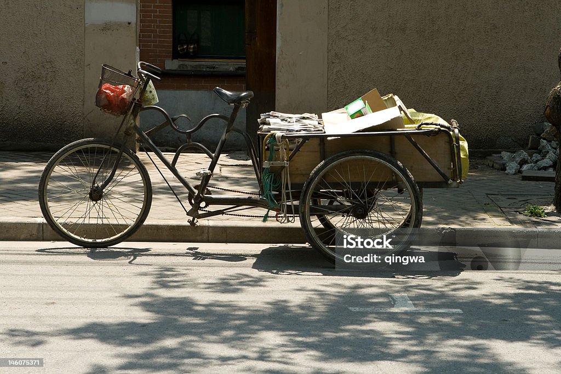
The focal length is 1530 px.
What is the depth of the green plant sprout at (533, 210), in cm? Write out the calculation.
Edge pixels: (522, 211), (546, 215)
Physical size ~ 23.7 cm
Apparent size = sqrt((546 - 522)**2 + (215 - 211)**2) = 24 px
Distance from the camera = focal length * physical size / apparent size = 1530 * 23.7 / 24 = 1510.9 cm
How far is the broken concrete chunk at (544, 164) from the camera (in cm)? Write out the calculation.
Edge pixels: (536, 168), (552, 162)
Physical size ~ 21.5 cm
Apparent size = sqrt((552 - 536)**2 + (168 - 162)**2) = 17 px
Distance from the camera = focal length * physical size / apparent size = 1530 * 21.5 / 17 = 1935.0 cm
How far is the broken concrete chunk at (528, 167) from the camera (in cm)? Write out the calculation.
Edge pixels: (520, 168), (537, 167)
Physical size ~ 21.8 cm
Apparent size = sqrt((537 - 520)**2 + (168 - 167)**2) = 17 px
Distance from the camera = focal length * physical size / apparent size = 1530 * 21.8 / 17 = 1962.0 cm
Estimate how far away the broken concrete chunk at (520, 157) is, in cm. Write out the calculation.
Edge pixels: (513, 157), (529, 157)
Physical size ~ 22.0 cm
Apparent size = 529 - 513 = 16 px
Distance from the camera = focal length * physical size / apparent size = 1530 * 22.0 / 16 = 2103.8 cm
